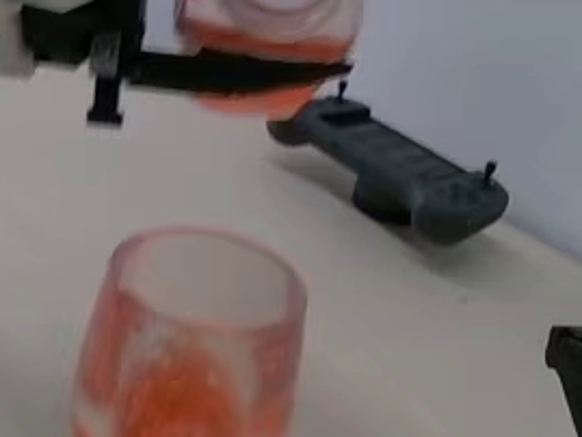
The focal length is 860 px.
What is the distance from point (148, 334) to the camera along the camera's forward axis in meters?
0.23

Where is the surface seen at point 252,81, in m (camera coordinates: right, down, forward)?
(-0.013, -0.044, 0.278)

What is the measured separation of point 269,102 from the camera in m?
0.29

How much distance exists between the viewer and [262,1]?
255 mm

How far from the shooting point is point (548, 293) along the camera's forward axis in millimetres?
673

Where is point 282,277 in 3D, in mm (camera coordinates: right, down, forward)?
(-3, 18, 258)

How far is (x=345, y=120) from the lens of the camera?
2.419 ft

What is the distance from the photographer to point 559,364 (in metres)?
0.11

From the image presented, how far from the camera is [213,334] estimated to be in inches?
8.82

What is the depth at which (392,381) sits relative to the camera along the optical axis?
0.52 metres

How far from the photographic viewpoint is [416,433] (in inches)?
18.75
